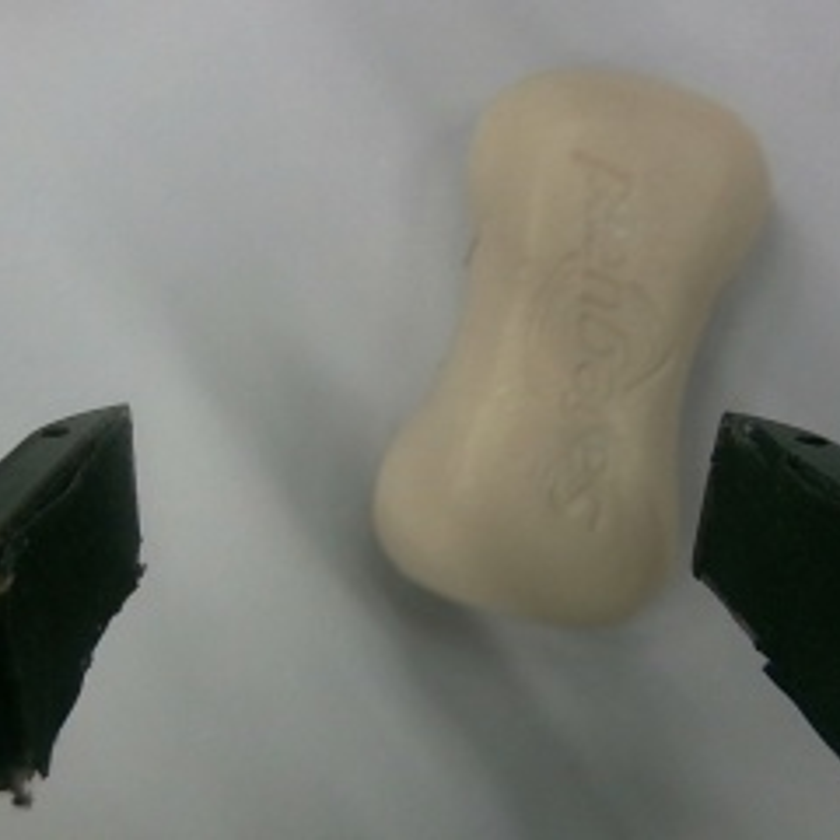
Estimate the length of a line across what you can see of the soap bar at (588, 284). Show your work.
True size ≈ 9.2 cm
Edge pixels: (502, 615), (643, 77)
Size in the image = sqrt((643 - 502)^2 + (615 - 77)^2) = 556 px
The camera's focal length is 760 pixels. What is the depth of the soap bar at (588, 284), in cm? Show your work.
Distance = focal length * true size / size in the image = 760 * 9.2 / 556 = 12.6 cm
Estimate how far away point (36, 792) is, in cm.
15.6
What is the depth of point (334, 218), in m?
0.154
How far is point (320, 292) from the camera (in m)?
0.154
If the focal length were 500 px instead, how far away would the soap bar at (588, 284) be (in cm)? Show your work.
Distance = focal length * true size / size in the image = 500 * 9.2 / 556 = 8.3 cm
